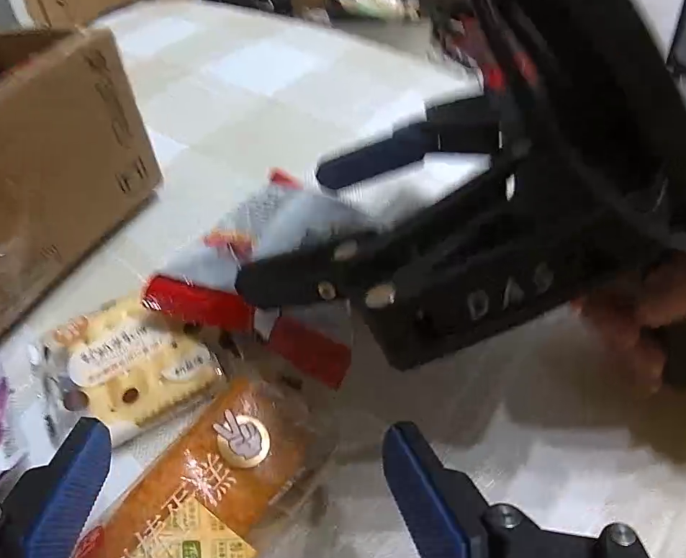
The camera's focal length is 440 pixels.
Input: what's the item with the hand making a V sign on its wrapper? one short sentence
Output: It's a packaged snack in an orange-brown wrapper with Chinese writing.
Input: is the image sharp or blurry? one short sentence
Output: It's somewhat blurry, especially around the black gripper on the right.
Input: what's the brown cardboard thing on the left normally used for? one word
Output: storage
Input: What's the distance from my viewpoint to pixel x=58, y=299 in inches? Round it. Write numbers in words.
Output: eight inches
